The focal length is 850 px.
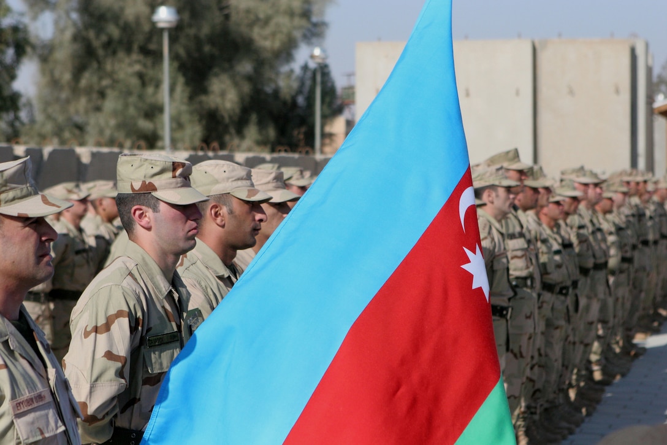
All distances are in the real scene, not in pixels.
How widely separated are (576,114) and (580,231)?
16.1 m

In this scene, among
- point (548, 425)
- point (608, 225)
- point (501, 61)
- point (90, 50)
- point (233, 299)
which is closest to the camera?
point (233, 299)

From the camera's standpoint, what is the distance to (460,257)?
260cm

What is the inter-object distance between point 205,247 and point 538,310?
4.53m

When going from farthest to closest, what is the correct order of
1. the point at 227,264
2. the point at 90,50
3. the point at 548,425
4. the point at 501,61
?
the point at 90,50, the point at 501,61, the point at 548,425, the point at 227,264

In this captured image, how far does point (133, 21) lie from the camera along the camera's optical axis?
28859 mm

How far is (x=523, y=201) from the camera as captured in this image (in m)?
7.77

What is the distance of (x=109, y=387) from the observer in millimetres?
2598

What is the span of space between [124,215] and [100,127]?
26905 millimetres

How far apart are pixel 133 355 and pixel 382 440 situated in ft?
2.99

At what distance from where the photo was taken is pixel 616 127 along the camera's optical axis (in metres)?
24.5

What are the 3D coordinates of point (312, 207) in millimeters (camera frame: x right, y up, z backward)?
(-66, 48, -2662)

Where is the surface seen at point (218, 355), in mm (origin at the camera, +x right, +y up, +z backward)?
(-336, -389, -2498)

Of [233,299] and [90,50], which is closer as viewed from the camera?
[233,299]

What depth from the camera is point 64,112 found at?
2988 cm

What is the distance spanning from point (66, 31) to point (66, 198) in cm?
2330

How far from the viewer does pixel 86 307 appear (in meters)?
2.74

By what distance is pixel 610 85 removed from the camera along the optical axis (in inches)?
958

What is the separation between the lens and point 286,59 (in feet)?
107

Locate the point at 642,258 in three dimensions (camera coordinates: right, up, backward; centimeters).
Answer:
(478, -56, -1319)

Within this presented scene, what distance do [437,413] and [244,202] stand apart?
5.70ft

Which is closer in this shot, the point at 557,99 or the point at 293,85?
the point at 557,99

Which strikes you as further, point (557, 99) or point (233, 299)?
point (557, 99)
